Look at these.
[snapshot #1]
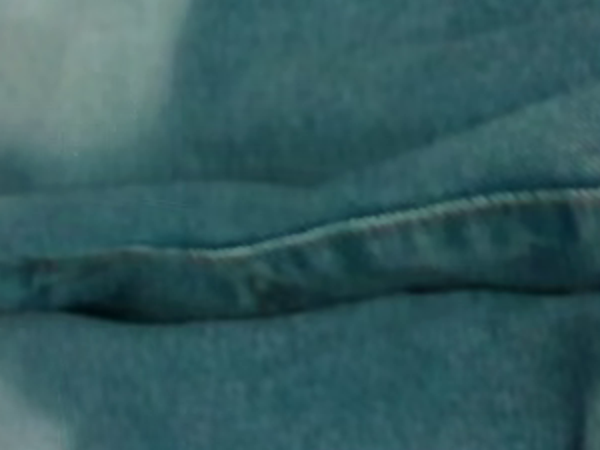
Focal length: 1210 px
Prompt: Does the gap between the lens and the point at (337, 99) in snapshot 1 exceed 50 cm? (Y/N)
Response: N

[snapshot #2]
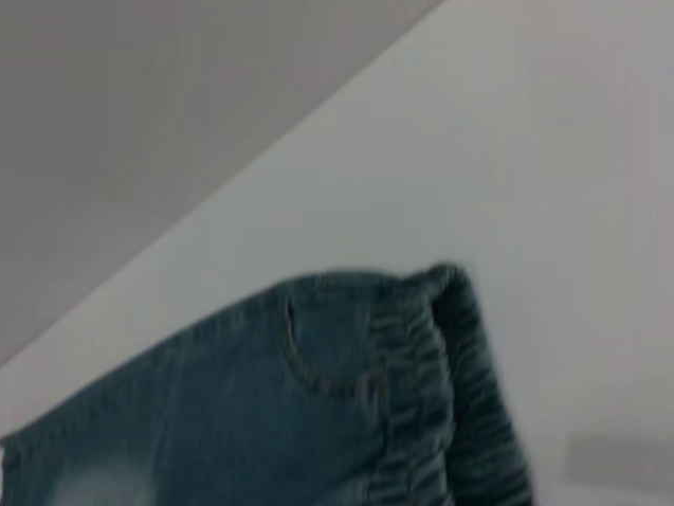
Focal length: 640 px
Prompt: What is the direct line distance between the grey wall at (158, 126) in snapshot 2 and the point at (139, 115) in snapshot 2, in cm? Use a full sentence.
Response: From the grey wall at (158, 126) in snapshot 2 to the point at (139, 115) in snapshot 2 it is 1.7 cm.

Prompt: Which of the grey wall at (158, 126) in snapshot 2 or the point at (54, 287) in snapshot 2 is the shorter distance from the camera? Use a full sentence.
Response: Of the grey wall at (158, 126) in snapshot 2 and the point at (54, 287) in snapshot 2, the camera is closer to the grey wall at (158, 126) in snapshot 2.

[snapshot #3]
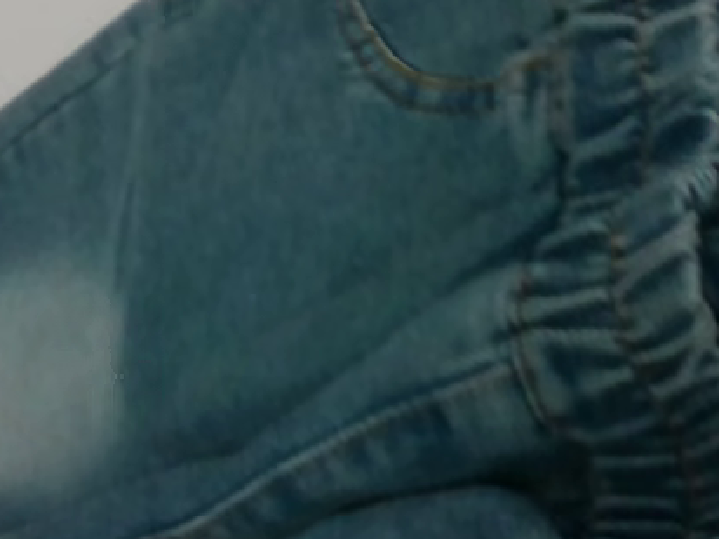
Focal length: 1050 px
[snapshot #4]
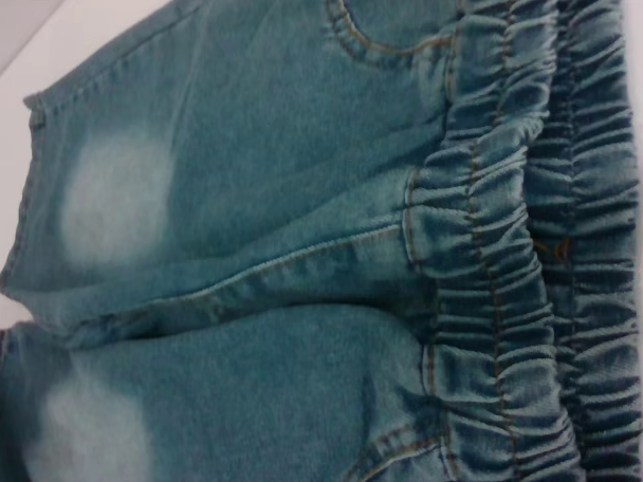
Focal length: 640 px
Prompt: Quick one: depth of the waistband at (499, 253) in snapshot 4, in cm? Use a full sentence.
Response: The camera depth at the waistband at (499, 253) in snapshot 4 is 22.1 cm.

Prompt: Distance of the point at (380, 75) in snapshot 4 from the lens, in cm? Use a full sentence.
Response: The point at (380, 75) in snapshot 4 sits 29.1 cm from the camera.

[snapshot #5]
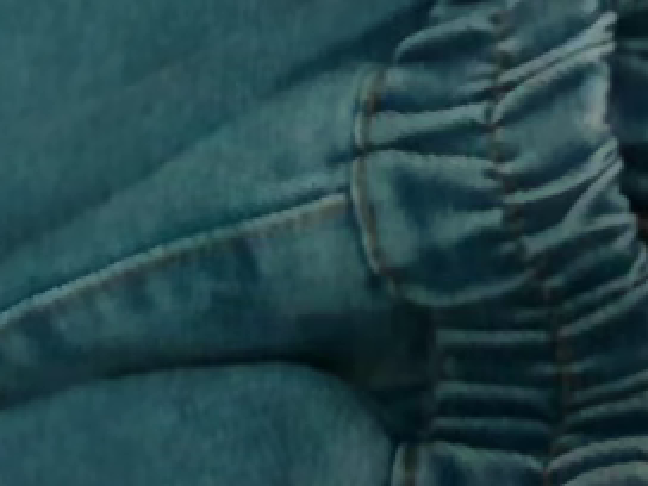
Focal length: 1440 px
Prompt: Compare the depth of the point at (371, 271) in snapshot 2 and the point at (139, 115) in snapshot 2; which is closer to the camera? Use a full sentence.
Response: Comparing how far the point at (371, 271) in snapshot 2 and the point at (139, 115) in snapshot 2 are from the camera, the nearer is the point at (371, 271) in snapshot 2.

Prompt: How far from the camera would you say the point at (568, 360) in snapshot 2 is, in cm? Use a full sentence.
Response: The distance from the camera to the point at (568, 360) in snapshot 2 comes out to 30.5 cm.

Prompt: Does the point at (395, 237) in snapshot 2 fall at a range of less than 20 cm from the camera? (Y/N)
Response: N

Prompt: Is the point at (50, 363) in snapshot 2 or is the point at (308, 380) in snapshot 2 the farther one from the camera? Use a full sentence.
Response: Of the point at (50, 363) in snapshot 2 and the point at (308, 380) in snapshot 2, the more remote from the camera is the point at (50, 363) in snapshot 2.

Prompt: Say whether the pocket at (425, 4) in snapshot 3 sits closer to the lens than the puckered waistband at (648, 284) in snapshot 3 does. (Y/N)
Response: N

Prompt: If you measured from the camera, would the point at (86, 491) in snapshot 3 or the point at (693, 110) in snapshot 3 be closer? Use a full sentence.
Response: Weighing the point at (86, 491) in snapshot 3 against the point at (693, 110) in snapshot 3 for camera distance, the nearer is the point at (693, 110) in snapshot 3.

